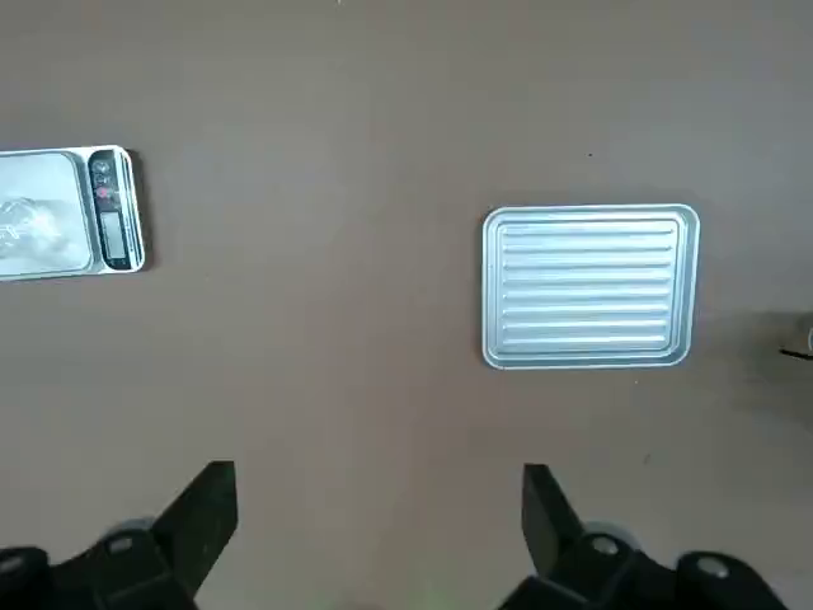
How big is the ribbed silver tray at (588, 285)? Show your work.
Actual size ≈ 25.7 cm
Edge pixels: (483, 285), (694, 285)
Size in pixels = 694 − 483 = 211 px
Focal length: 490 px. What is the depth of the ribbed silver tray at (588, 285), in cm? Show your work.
Distance = focal length × actual size ÷ size in pixels = 490 × 25.7 ÷ 211 = 59.7 cm
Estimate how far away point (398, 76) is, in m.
0.565
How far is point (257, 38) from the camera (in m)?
0.559
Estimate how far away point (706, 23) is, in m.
0.549
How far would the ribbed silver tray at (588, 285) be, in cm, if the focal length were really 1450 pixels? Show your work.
Distance = focal length × actual size ÷ size in pixels = 1450 × 25.7 ÷ 211 = 176.6 cm
